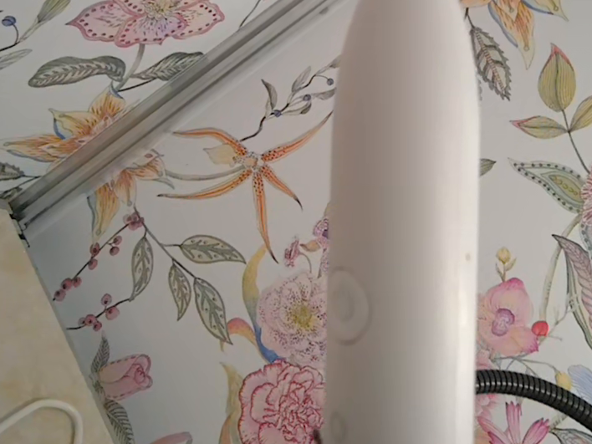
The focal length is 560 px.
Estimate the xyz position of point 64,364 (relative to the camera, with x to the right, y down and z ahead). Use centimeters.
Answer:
(-24.5, 14.3, 69.8)

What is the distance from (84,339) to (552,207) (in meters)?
0.620

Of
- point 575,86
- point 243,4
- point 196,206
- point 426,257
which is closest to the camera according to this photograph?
point 426,257

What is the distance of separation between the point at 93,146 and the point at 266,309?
316 millimetres

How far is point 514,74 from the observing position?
2.251 ft

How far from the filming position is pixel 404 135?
0.076 m

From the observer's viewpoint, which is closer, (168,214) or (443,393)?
(443,393)

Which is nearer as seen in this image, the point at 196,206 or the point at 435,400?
the point at 435,400

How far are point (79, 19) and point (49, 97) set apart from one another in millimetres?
112

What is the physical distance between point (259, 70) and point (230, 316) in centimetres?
31.3

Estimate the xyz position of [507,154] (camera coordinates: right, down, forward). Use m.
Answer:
(0.271, -0.081, 0.676)

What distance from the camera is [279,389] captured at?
72.6 centimetres

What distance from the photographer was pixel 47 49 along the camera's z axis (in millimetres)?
642

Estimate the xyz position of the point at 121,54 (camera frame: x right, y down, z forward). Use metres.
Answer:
(-0.201, -0.191, 0.708)

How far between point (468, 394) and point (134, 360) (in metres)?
0.750

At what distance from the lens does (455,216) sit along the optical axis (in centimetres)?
7.7

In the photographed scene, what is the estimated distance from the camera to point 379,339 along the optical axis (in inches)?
3.11

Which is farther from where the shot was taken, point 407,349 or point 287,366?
point 287,366

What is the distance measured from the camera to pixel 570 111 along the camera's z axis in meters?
0.658

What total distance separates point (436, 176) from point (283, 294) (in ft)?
2.202

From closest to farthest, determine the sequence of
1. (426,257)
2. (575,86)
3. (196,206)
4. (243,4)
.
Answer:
(426,257) < (575,86) < (243,4) < (196,206)

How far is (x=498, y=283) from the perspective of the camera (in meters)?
0.661

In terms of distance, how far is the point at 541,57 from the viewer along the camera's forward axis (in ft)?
2.222
